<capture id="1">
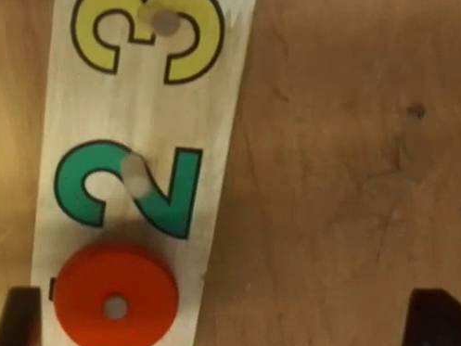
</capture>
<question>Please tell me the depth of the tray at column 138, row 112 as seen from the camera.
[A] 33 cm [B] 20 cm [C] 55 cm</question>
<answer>[B] 20 cm</answer>
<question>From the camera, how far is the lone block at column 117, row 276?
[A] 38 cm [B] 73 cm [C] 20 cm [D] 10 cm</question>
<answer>[C] 20 cm</answer>
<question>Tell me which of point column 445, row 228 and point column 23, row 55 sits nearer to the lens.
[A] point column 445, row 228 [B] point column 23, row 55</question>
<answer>[B] point column 23, row 55</answer>
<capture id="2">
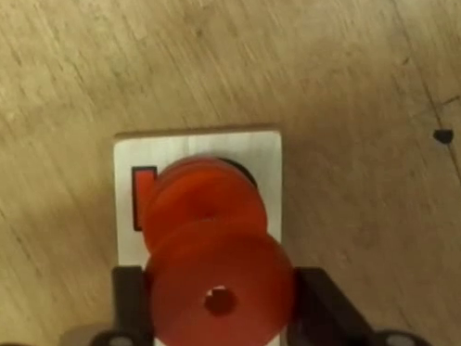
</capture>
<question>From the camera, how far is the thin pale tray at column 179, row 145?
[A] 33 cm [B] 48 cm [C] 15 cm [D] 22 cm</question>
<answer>[D] 22 cm</answer>
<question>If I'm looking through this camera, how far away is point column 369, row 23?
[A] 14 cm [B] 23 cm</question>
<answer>[B] 23 cm</answer>
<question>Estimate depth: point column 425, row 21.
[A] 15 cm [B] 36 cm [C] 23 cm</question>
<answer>[C] 23 cm</answer>
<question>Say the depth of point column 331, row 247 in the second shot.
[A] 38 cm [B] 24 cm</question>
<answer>[B] 24 cm</answer>
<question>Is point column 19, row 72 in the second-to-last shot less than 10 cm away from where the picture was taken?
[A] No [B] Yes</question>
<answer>[A] No</answer>
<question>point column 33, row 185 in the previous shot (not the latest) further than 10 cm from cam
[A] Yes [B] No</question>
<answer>[A] Yes</answer>
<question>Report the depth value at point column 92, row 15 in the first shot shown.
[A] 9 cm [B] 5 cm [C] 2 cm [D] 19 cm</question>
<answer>[D] 19 cm</answer>
